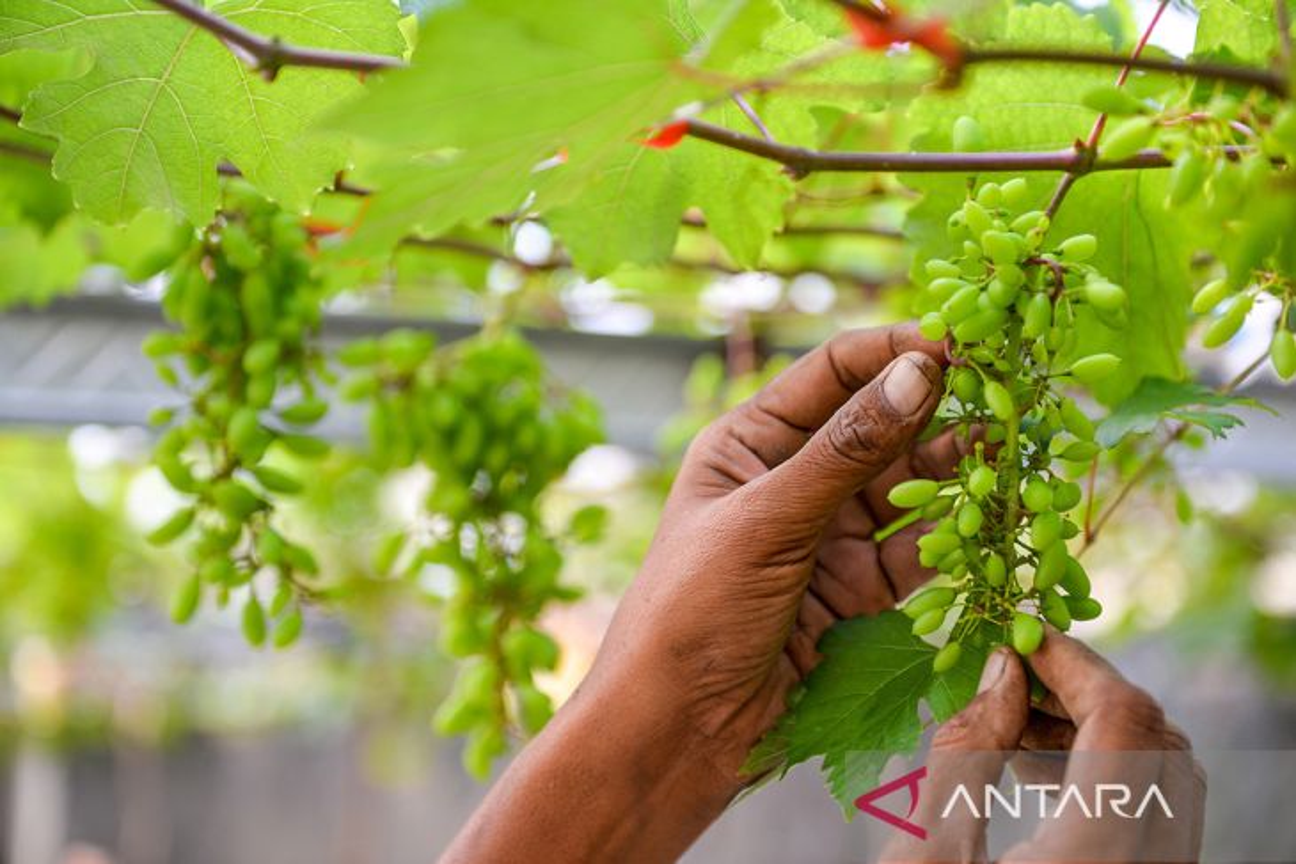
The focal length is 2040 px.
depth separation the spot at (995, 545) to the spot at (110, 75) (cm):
9.6
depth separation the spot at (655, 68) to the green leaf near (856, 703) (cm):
12.4
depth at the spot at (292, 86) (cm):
70.0
